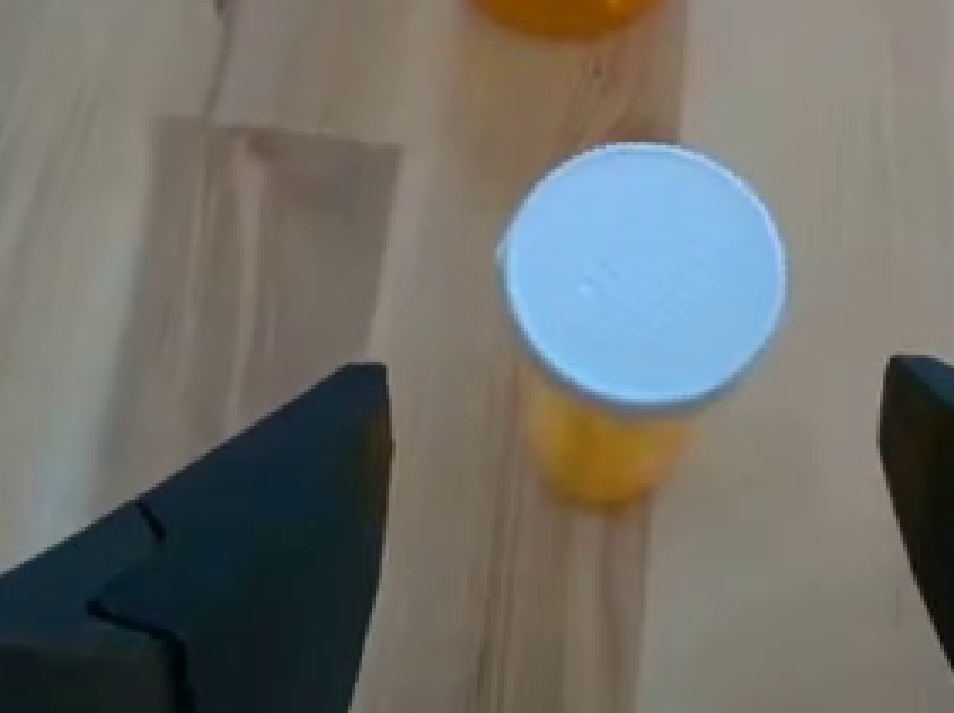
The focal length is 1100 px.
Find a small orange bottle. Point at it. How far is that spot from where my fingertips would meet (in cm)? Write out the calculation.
Where the fingertips would meet: at (637, 411), depth ~ 11.0 cm
Small orange bottle: at (641, 244), depth ~ 10.6 cm
Ahead = object depth - fingertip depth = 10.6 - 11.0 = -0.4 cm
Right of the fingertips ~ 0.0 cm
Down from the fingertips ~ -1.7 cm
Straight-line distance = sqrt(ahead**2 + right**2 + down**2) = sqrt((-0.4)**2 + 0.0**2 + (-1.7)**2) = 1.7 cm
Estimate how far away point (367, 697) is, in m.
0.145
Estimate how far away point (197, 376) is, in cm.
16.3
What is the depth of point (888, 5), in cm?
19.4
